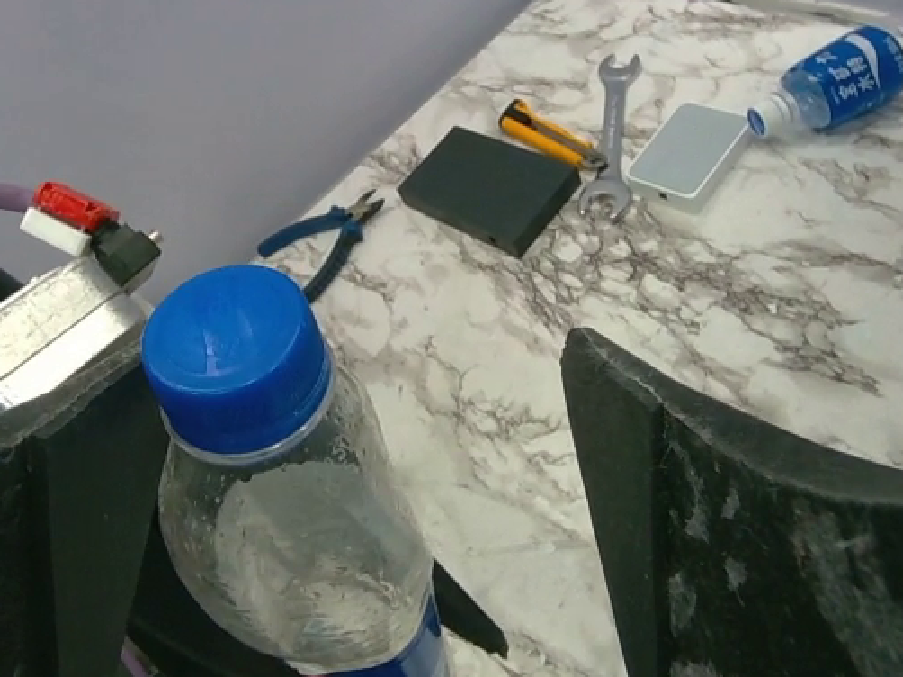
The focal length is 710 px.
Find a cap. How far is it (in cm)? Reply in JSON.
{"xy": [236, 357], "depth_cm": 11.3}
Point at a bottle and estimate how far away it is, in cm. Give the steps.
Pixel: (858, 71)
Edges: (809, 57), (845, 121)
Size in pixels = √((845 − 809)² + (121 − 57)²) = 73 px
Actual size ≈ 6.1 cm
Depth = focal length × actual size ÷ size in pixels = 710 × 6.1 ÷ 73 = 59.3 cm
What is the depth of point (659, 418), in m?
0.097
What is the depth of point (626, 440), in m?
0.111
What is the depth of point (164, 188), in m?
0.738
